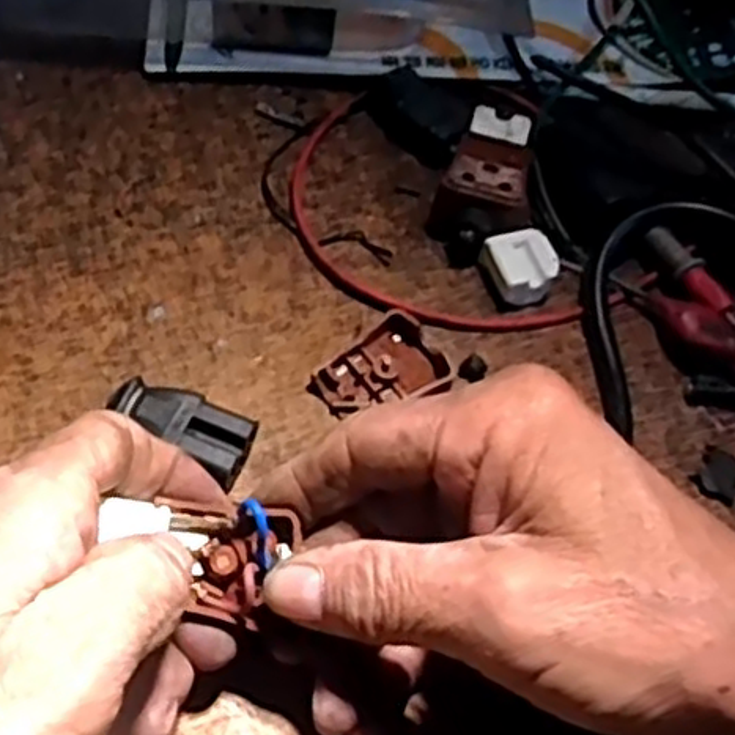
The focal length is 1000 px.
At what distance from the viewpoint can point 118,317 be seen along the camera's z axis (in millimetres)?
341

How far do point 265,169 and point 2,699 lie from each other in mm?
250

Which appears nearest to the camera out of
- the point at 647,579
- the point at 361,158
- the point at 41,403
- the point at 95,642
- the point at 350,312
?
the point at 95,642

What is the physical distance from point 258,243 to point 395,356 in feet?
0.229

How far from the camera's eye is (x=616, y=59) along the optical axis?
0.440m

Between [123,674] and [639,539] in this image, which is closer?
[123,674]

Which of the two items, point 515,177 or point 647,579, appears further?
point 515,177

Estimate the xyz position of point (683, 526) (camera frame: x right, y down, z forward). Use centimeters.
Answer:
(6.9, 3.5, 23.2)

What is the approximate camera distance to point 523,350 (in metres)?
0.359

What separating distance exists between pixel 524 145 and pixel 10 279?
19.9cm

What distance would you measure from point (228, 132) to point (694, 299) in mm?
185

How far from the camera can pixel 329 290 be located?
35.9 cm

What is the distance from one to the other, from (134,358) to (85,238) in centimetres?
5.7

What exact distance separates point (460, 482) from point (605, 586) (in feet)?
0.135

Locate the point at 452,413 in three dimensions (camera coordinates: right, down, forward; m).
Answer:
(0.020, 0.011, 0.247)

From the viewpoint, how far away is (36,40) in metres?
0.414

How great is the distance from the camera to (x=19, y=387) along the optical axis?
1.054ft

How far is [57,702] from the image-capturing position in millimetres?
186

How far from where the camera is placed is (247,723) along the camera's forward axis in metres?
0.273

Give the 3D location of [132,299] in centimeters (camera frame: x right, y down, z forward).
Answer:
(-8.3, -2.4, 34.7)

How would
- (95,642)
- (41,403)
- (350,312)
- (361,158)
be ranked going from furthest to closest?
(361,158)
(350,312)
(41,403)
(95,642)

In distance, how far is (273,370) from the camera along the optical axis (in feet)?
1.112
